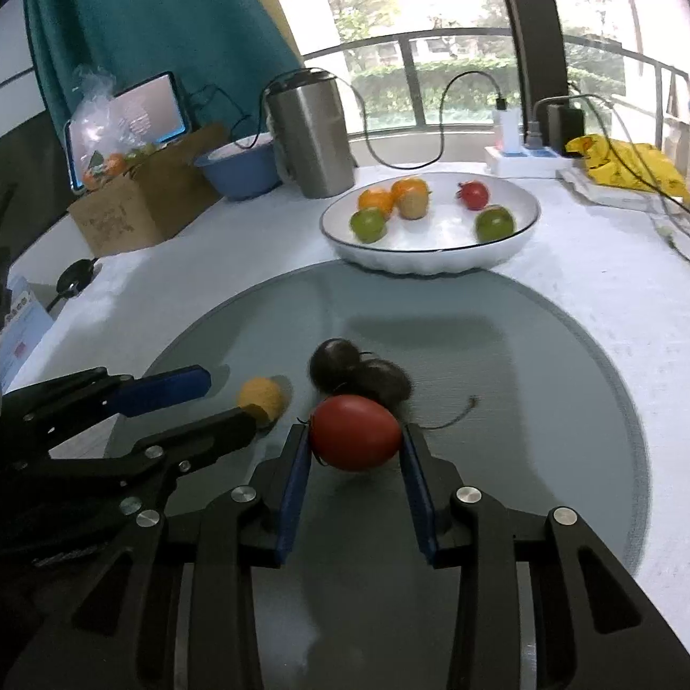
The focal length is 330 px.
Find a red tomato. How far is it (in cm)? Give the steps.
Pixel: (354, 434)
Edges: (309, 433), (401, 433)
Size in pixels = 401 - 309 = 92 px
Real size ~ 3.3 cm
Depth = focal length * real size / size in pixels = 330 * 3.3 / 92 = 11.8 cm
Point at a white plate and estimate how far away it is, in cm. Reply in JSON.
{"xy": [437, 238], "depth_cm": 24.6}
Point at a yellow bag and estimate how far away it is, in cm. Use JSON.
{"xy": [602, 166], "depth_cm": 22.6}
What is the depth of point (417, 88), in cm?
140.2
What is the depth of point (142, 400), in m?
0.144
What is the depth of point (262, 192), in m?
0.451
